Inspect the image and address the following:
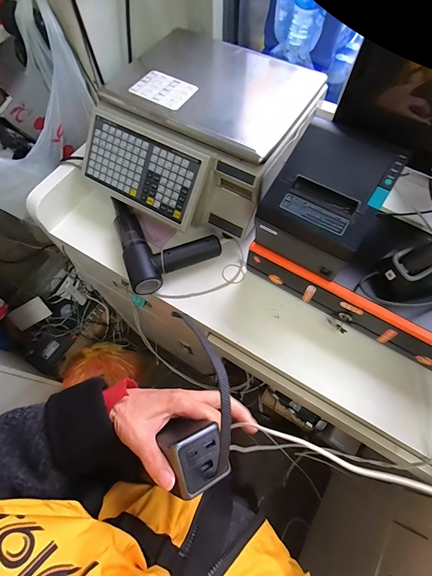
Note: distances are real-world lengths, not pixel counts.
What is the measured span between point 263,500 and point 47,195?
118.7 cm

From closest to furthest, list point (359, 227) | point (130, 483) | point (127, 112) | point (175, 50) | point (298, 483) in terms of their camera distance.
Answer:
1. point (130, 483)
2. point (359, 227)
3. point (127, 112)
4. point (175, 50)
5. point (298, 483)

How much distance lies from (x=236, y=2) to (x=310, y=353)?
0.775 meters

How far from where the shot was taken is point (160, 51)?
24.80 inches

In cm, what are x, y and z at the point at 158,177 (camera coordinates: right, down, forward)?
(-10.6, -20.5, 56.5)

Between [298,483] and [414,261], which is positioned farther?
[298,483]

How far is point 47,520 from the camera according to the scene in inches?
7.94

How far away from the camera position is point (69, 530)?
0.204 metres

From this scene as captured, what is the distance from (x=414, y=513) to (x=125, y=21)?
1.134 metres

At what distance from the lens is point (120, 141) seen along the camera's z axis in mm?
574

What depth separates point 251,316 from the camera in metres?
0.576

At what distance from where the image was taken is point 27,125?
65.8 cm

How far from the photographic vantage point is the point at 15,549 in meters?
0.174

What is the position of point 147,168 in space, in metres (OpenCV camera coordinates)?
(-0.127, -0.222, 0.567)

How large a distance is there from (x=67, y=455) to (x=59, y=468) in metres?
0.013

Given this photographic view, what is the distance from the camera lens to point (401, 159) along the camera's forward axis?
40.7 centimetres

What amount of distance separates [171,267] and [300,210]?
0.892 feet

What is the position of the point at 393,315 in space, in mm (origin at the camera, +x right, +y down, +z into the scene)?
(278, 42, 477)

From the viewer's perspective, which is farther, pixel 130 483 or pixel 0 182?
pixel 0 182

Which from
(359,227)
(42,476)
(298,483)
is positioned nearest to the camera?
(42,476)

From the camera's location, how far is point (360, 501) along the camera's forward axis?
0.796 m

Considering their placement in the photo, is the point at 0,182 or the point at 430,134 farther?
the point at 430,134

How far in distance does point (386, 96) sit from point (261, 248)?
61.3 cm
